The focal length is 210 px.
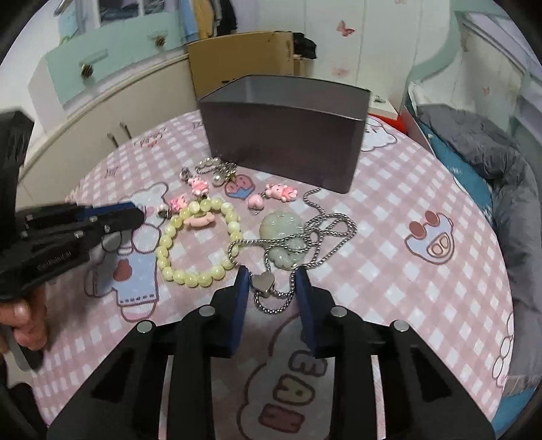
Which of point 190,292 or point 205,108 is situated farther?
point 205,108

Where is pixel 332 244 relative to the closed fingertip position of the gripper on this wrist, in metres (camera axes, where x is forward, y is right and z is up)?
(0.010, 0.041, 0.020)

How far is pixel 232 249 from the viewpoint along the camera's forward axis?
14.0 centimetres

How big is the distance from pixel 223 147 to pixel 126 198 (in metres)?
0.118

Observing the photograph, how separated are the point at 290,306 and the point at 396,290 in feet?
0.232

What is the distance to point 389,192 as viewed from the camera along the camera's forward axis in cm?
16.6

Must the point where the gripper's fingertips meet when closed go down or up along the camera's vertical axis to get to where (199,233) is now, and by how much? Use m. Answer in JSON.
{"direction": "up", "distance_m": 0.027}

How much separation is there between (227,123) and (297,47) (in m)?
1.184

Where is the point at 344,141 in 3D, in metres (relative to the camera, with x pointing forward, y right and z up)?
(0.131, 0.051, 0.055)

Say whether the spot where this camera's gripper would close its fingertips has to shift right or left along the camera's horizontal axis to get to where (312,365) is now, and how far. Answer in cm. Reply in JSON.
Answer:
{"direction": "right", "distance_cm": 2.2}

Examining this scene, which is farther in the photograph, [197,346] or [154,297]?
[154,297]

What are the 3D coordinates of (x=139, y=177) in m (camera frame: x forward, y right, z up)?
(0.202, -0.150, 0.050)

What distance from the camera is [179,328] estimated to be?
61mm

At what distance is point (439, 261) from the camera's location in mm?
121

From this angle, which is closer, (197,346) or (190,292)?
(197,346)

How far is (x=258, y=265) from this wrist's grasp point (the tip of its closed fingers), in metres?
0.012

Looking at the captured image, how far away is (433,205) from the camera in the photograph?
15.4 centimetres

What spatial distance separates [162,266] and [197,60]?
997mm

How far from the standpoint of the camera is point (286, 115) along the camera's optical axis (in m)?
0.135

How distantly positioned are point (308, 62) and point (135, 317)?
161.8 centimetres

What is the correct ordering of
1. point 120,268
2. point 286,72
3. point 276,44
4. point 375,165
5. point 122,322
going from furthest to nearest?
point 286,72, point 276,44, point 375,165, point 120,268, point 122,322

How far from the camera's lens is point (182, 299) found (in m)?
0.120

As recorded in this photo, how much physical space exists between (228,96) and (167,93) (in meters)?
0.786

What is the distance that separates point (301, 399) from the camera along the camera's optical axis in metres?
0.080

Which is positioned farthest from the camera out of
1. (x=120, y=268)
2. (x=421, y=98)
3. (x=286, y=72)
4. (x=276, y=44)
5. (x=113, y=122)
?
(x=421, y=98)

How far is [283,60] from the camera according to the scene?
72.3 centimetres

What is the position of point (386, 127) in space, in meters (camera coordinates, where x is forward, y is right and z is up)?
(0.233, 0.158, 0.127)
